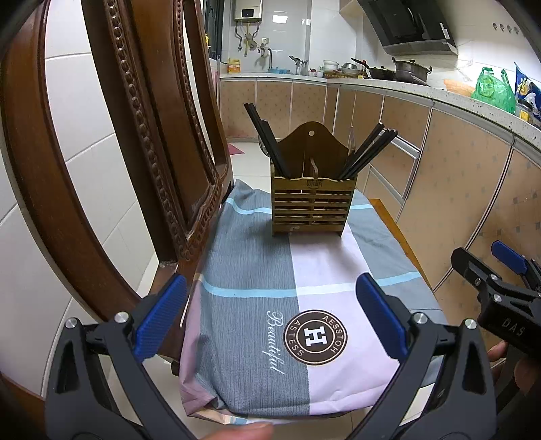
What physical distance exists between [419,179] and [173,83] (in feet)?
2.837

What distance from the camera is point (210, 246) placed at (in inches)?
14.02

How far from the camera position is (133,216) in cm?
72.4

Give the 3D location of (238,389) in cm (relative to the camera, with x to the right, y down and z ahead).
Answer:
(-3.6, 19.1, 17.3)

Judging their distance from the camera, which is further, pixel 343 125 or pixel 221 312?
pixel 343 125

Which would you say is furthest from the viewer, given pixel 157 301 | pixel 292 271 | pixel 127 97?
pixel 292 271

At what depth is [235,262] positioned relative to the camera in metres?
0.338

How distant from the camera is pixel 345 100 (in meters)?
1.402

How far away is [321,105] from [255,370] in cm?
225.1

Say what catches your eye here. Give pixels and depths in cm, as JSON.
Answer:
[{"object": "checked cloth", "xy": [249, 271], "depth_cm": 32.4}, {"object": "wooden utensil holder", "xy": [313, 199], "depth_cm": 33.6}]

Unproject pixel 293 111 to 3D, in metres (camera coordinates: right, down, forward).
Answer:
(0.234, -1.113, 1.968)

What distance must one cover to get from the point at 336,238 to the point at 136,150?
35.1 centimetres

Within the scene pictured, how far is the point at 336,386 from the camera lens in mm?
175

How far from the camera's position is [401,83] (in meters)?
0.665

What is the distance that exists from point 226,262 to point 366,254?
0.804ft

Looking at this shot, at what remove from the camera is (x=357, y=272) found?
0.316 meters

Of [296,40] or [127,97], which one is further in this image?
[296,40]

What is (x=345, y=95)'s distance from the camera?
139.2cm
